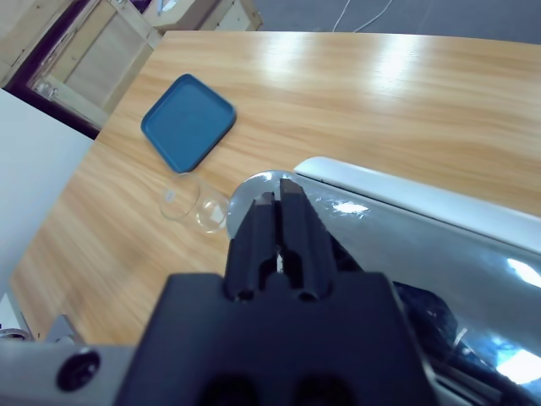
Prompt: how far is it the spot at pixel column 60, row 275 to the spot at pixel column 57, row 92
Use centimetres.
Response: 69.8 centimeters

Prompt: Give the depth of the spot at pixel column 57, row 92 relative to the camera. Use centimetres.
Response: 84.2 centimeters

Prompt: How far into the scene is the spot at pixel column 112, row 278, counting from the camera, in centimetres?
Response: 46.1 centimeters

Prompt: So how much further back is the spot at pixel column 122, row 333 than the spot at pixel column 401, row 175, then, in centimetres?
Response: 10.2 centimeters

Prompt: Between the spot at pixel column 150, row 138 and the spot at pixel column 493, row 151, what's closest to the camera?
Response: The spot at pixel column 493, row 151

Prompt: Report the depth value at the spot at pixel column 60, row 275. Use centimetres.
Response: 53.0 centimeters

Prompt: Find the real distance, not the image one, between the spot at pixel column 401, row 175 and the spot at pixel column 112, row 278. Use centimetres.
Response: 50.9 centimeters

